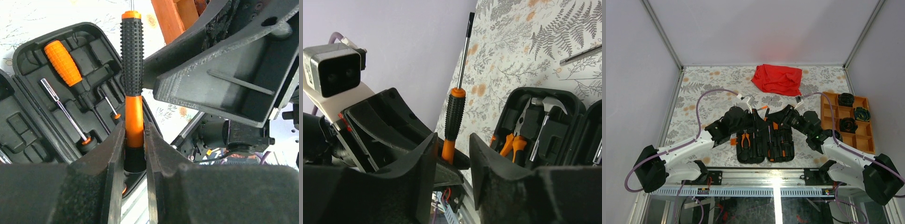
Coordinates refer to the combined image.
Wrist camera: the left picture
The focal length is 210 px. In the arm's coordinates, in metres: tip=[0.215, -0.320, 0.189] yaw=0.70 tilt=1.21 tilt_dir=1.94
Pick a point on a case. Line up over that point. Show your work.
Case: pixel (20, 129)
Spot straight below the gripper: (61, 133)
Error right in the image ≈ -0.045 m
Error up in the image ≈ 0.003 m
Image right, in the arm's axes = (cos(yaw), sin(yaw)) = (cos(0.70), sin(0.70)) = (0.765, 0.644)
Image up, in the arm's axes = (-sin(yaw), cos(yaw)) = (-0.644, 0.765)
Move = error right * image right + error up * image up = -0.045 * (0.765, 0.644) + 0.003 * (-0.644, 0.765) = (-0.036, -0.027) m
Target = tip + move = (0.215, -0.320) + (-0.036, -0.027) = (0.179, -0.347) m
Distance to move = sqrt((-0.036)^2 + (-0.027)^2) = 0.045 m
Lined up already (within 0.02 m)? 0.045 >= 0.02, so no
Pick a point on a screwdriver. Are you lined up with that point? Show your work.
Screwdriver: pixel (131, 40)
Spot straight below the gripper: (61, 133)
Error right in the image ≈ -0.035 m (measured parallel to the ground, though from here the point appears right of the landing spot)
Error up in the image ≈ 0.040 m
Image right, in the arm's axes = (cos(yaw), sin(yaw)) = (cos(0.70), sin(0.70)) = (0.765, 0.644)
Image up, in the arm's axes = (-sin(yaw), cos(yaw)) = (-0.644, 0.765)
Move = error right * image right + error up * image up = -0.035 * (0.765, 0.644) + 0.040 * (-0.644, 0.765) = (-0.053, 0.008) m
Target = tip + move = (0.215, -0.320) + (-0.053, 0.008) = (0.162, -0.312) m
Distance to move = sqrt((-0.053)^2 + 0.008^2) = 0.054 m
Lined up (within 0.02 m)? 0.054 >= 0.02, so no
